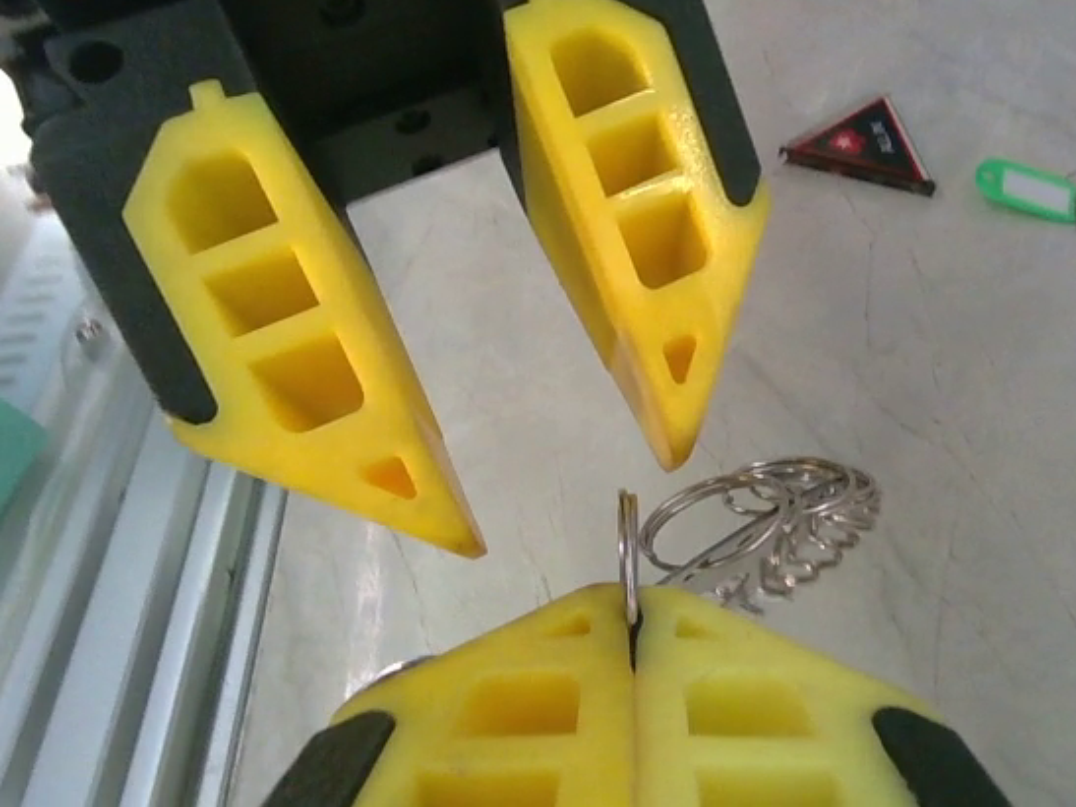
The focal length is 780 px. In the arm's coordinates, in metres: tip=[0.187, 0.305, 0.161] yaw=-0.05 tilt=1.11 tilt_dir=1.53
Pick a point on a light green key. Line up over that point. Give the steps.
Light green key: pixel (1027, 191)
Going straight down, the gripper lands at: (642, 793)
Offset right in the picture ≈ 0.169 m
Offset up in the picture ≈ 0.218 m
Picture right, in the arm's axes = (cos(yaw), sin(yaw)) = (cos(-0.05), sin(-0.05)) = (0.999, -0.050)
Picture up, in the arm's axes = (-sin(yaw), cos(yaw)) = (0.050, 0.999)
Move = offset right · picture right + offset up · picture up = 0.169 · (0.999, -0.050) + 0.218 · (0.050, 0.999) = (0.180, 0.209) m
Target = tip + move = (0.187, 0.305) + (0.180, 0.209) = (0.367, 0.514) m
Distance to move = √(0.180² + 0.209²) = 0.276 m
Lined up before moving (within 0.02 m)? 0.276 ≥ 0.02, so no
